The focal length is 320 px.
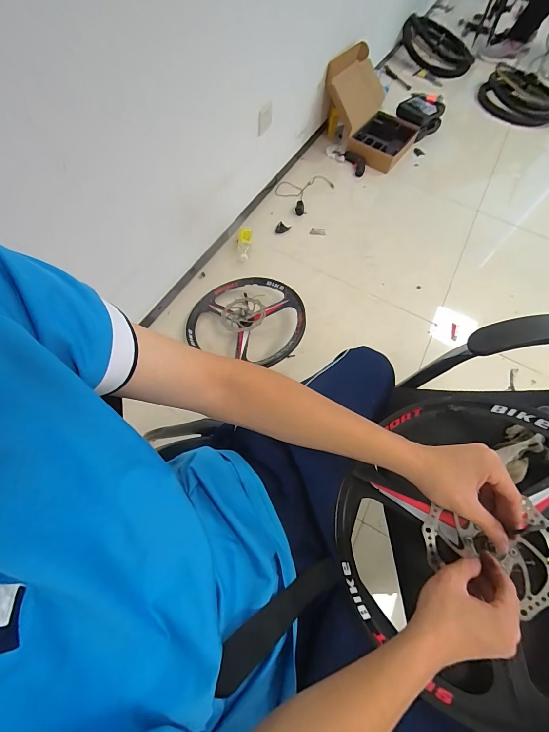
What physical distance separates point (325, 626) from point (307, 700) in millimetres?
135

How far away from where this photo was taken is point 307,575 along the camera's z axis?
0.41m

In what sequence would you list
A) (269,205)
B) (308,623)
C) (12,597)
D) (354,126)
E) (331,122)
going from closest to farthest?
(12,597), (308,623), (269,205), (331,122), (354,126)

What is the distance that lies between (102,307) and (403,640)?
0.42 m

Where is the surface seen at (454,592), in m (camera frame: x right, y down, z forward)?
(0.189, 0.238, 0.341)

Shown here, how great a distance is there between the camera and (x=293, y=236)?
1.45 m

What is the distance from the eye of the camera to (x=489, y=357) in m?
1.25

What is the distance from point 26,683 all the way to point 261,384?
0.867 ft

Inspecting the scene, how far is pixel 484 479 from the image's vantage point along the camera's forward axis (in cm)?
34.2

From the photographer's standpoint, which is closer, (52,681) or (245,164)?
(52,681)

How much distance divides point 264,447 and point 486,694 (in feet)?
1.36

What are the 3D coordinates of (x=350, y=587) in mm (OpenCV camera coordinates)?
(114, 332, 487)

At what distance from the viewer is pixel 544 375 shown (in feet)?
3.79

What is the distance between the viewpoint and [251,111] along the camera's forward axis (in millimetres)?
1214

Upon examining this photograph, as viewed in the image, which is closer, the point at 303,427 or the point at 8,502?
the point at 8,502

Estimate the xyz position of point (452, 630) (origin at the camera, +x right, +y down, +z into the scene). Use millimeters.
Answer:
(173, 256, 315)

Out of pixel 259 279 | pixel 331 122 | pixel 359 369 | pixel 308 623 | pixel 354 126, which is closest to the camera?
pixel 308 623

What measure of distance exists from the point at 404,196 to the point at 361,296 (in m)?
0.73

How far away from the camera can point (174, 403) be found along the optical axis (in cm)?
33.4

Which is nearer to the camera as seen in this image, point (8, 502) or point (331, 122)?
point (8, 502)

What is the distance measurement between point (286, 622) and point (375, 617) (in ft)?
0.70

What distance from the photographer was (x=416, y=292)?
1.35 m

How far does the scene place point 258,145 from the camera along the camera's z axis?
4.288 ft
